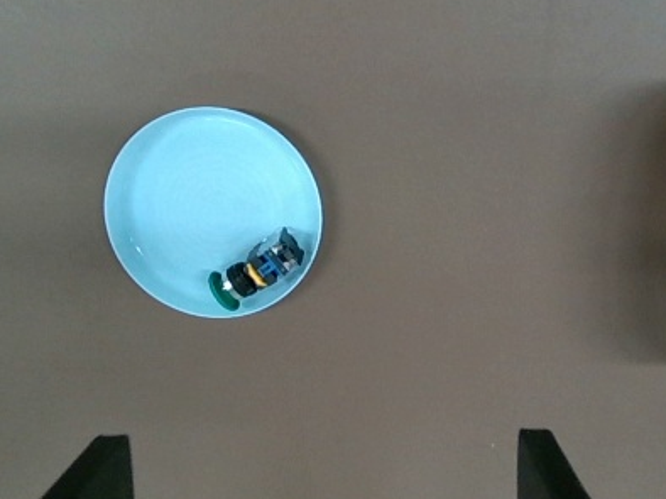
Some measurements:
Find the left/right offset of the round pale blue plate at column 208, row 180 relative to the tips of the gripper. Use centimetres. No need to be exact. Reply in plain English. Answer: For the fingers to line up with the round pale blue plate, the hand should shift 13cm to the left.
How far does the hand have to reach forward to get level with the round pale blue plate in centimetres? No need to be exact. Reply in plain English. Answer: Along where the gripper points, the separation between its tips and the round pale blue plate is 40cm.
